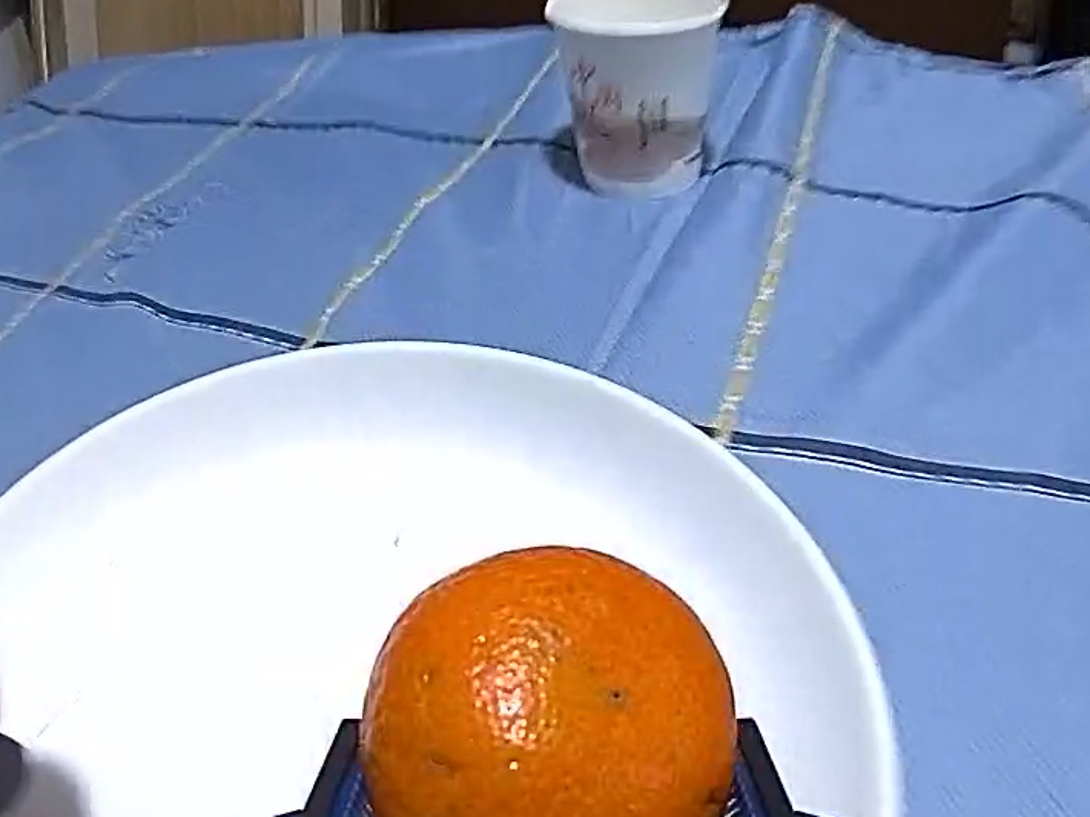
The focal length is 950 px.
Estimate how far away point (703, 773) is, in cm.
10.2
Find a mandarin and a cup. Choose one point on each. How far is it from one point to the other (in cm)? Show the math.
Mandarin: at (550, 704), depth ≈ 9.8 cm
Cup: at (636, 37), depth ≈ 33.2 cm
Gap in the image plane ≈ 20.4 cm
Depth gap = 33.2 − 9.8 = 23.4 cm
Distance = √(gap in the image plane² + depth gap²) = √(20.4² + 23.4²) = 31.0 cm
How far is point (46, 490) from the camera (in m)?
0.253
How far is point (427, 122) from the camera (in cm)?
46.0
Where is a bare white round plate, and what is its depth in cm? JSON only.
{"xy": [192, 585], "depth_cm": 25.8}
